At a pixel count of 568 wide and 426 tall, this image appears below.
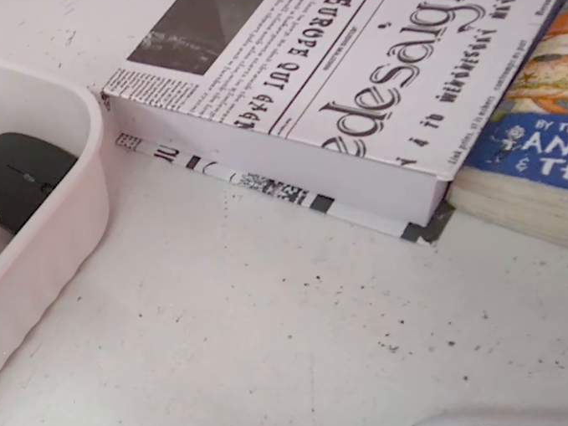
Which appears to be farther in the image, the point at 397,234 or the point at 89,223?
the point at 397,234

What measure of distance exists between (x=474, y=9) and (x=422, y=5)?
2.3 centimetres

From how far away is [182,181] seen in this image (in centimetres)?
33.6

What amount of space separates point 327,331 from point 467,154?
85 mm

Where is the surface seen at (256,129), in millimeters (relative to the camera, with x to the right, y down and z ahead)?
(-16, -38, 298)

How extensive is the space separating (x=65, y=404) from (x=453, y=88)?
0.715ft

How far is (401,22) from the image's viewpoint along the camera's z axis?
13.22 inches

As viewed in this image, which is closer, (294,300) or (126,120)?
(294,300)

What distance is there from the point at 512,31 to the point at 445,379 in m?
0.150

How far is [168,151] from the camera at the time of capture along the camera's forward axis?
1.148 ft

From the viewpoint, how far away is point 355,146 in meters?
0.286

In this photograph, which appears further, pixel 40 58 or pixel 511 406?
pixel 40 58

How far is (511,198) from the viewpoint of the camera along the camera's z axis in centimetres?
29.8

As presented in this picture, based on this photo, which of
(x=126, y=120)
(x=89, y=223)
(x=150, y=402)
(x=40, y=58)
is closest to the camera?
(x=150, y=402)

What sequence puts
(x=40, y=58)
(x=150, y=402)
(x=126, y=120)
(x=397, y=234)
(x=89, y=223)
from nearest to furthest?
(x=150, y=402) → (x=89, y=223) → (x=397, y=234) → (x=126, y=120) → (x=40, y=58)

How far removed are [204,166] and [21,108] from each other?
0.395 ft

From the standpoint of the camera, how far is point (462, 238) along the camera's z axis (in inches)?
12.02

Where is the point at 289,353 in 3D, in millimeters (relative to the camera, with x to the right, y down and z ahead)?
(1, 59, 268)

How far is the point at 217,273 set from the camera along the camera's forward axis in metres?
0.295

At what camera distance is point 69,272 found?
0.280 meters

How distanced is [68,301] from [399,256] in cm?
16.1

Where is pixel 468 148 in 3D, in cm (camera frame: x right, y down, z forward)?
(6.6, -2.2, 27.8)

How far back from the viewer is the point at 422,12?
0.338 meters
